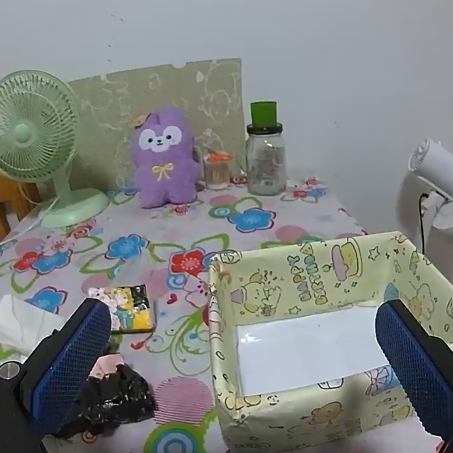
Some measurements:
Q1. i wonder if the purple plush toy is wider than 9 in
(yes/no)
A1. no

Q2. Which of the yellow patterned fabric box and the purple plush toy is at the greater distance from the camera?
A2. the purple plush toy

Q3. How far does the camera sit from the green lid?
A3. 23.4 in

